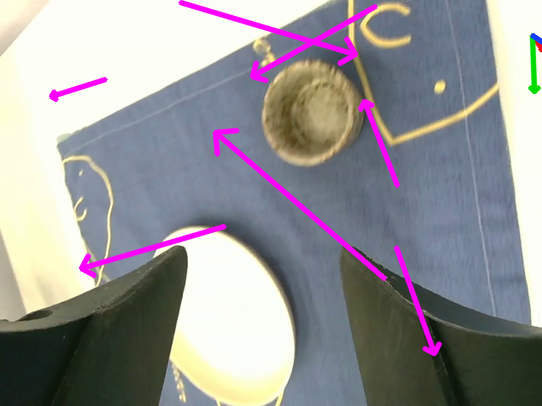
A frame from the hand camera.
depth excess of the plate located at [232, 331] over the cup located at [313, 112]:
10.0 cm
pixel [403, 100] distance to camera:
23.5 cm
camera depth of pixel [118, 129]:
41.0 cm
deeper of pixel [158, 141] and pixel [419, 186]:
Pixel [158, 141]
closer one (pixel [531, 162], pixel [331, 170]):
Pixel [531, 162]
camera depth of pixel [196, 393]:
43.1 cm
